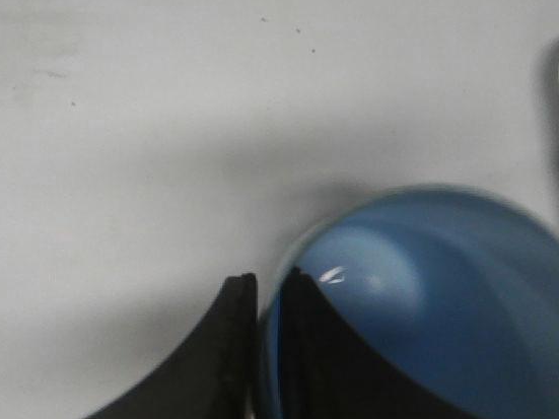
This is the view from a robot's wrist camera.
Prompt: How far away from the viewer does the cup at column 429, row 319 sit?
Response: about 17.8 centimetres

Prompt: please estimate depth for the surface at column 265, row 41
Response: about 18.2 centimetres

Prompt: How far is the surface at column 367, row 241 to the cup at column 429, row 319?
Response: about 3.4 centimetres

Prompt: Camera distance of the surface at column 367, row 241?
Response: about 18.0 centimetres

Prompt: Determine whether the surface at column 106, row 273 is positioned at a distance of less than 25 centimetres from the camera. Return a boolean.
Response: true

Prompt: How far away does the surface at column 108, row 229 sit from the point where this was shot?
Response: about 17.6 centimetres

